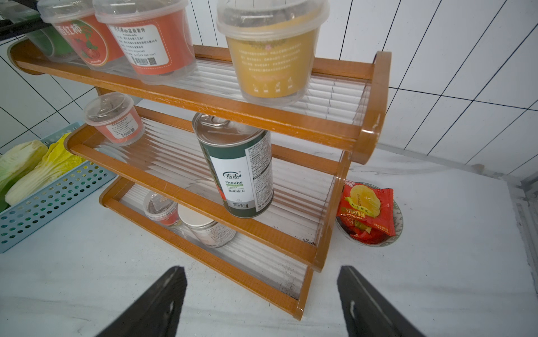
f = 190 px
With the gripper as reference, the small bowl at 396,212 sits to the right.
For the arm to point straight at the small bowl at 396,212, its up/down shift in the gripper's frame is 13.1 cm down.
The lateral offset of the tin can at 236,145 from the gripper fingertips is 2.4 cm to the left.
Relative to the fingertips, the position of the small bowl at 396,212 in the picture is higher.
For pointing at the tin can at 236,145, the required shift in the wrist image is up.
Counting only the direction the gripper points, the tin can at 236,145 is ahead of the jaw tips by 9.4 cm.
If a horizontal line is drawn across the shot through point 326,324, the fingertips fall above it.
